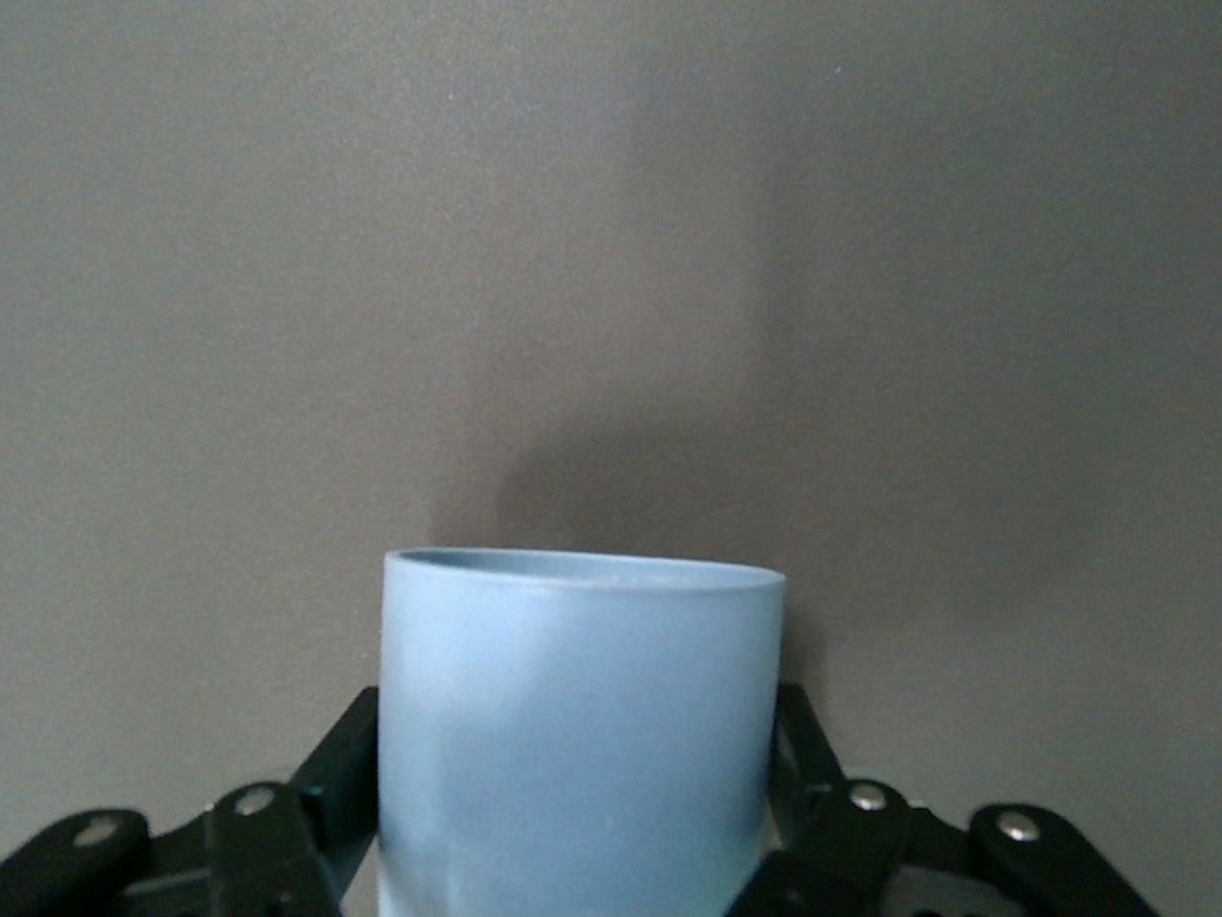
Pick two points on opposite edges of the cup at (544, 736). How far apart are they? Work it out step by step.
Real span ≈ 6.7 cm
Edge pixels: (380, 730), (768, 745)
Span in pixels = √((768 - 380)² + (745 - 730)²) = 388 px
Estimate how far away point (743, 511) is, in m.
0.185
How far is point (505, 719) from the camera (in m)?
0.112
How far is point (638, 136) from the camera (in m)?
0.186
